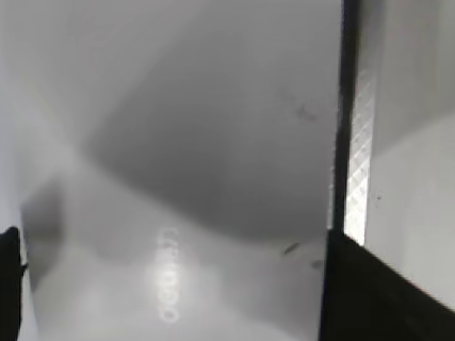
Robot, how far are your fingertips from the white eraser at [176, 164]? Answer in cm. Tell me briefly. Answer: The Euclidean distance from the gripper fingertips to the white eraser at [176, 164] is 3.4 cm.
